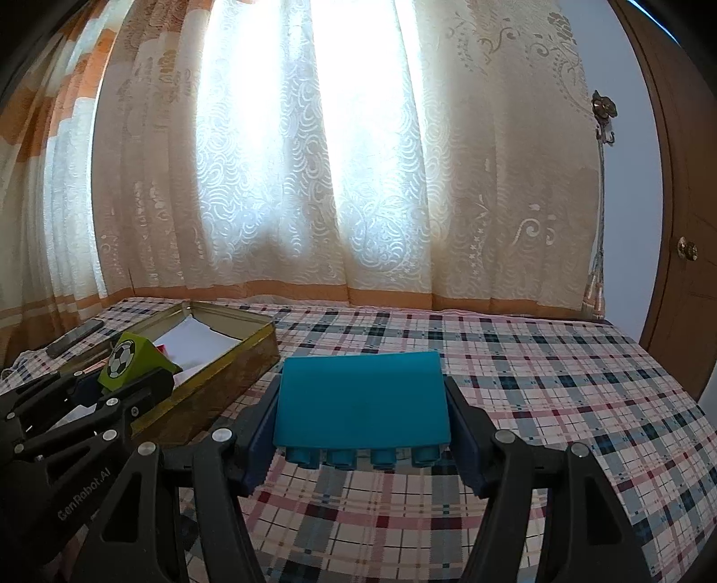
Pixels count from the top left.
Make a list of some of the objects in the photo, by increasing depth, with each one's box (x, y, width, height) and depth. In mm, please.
gold cardboard box: [61, 301, 219, 145]; 196 mm
white paper: [154, 317, 87, 70]; 326 mm

